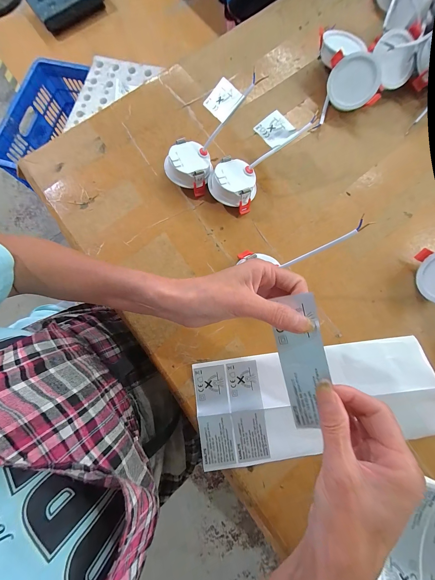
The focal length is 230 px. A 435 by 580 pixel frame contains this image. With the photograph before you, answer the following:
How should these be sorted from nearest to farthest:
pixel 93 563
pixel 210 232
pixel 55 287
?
1. pixel 93 563
2. pixel 55 287
3. pixel 210 232

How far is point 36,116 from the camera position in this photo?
3.294 ft

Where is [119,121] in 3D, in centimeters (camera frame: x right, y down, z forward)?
(-16.3, -28.1, 39.0)

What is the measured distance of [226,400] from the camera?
0.30 m

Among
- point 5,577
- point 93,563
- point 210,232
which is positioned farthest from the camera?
point 210,232

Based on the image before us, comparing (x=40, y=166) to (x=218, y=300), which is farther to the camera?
(x=40, y=166)

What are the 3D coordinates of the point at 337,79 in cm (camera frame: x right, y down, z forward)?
(18.7, -32.6, 36.1)

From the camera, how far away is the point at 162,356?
311 millimetres

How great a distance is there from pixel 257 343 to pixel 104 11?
2.52 metres

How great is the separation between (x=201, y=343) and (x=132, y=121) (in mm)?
384

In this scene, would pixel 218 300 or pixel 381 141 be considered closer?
pixel 218 300

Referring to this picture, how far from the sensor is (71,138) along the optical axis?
0.38 meters

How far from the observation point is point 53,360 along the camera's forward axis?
0.21 metres

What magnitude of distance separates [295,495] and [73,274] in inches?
14.01

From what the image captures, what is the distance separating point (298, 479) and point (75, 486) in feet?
0.79

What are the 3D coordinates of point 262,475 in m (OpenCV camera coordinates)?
(0.054, 0.225, 0.282)

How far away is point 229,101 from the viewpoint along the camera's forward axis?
31.7cm

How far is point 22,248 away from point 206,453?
32.0 cm

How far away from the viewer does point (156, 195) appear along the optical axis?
1.187ft

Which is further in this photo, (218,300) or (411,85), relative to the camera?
(411,85)

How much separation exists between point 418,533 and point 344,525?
210 millimetres

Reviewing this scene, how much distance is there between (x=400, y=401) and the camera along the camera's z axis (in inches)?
11.04

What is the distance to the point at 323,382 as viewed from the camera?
187 millimetres
